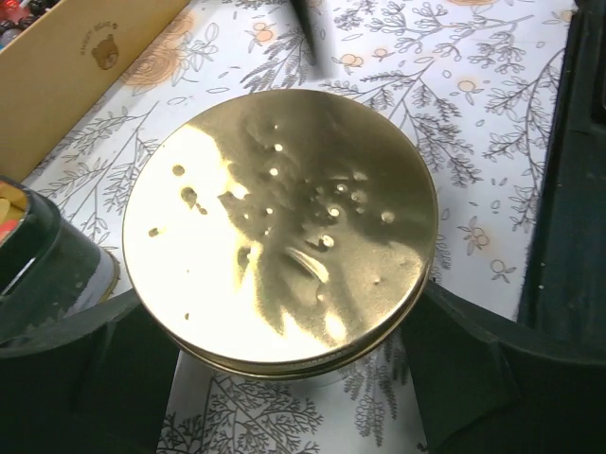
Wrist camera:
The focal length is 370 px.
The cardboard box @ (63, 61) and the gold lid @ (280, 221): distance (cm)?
approx 18.0 cm
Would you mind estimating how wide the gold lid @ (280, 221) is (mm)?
About 78 mm across.
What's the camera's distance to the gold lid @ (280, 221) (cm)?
I'd say 9.2 cm.
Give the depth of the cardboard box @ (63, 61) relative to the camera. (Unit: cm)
Estimated at 19.4 cm.
